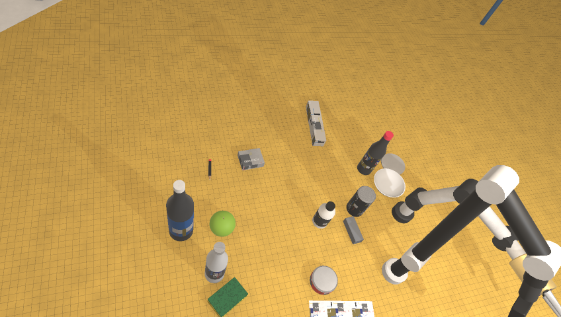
What is the distance between the camera and the bottle at (374, 154) (feet)? 4.5 ft
Tell me how far it is between the bottle at (374, 154) and the spot at (399, 218). Measure in feet. 0.8 ft
please estimate depth for the box at (251, 158)
Measure in feet. 4.5 ft
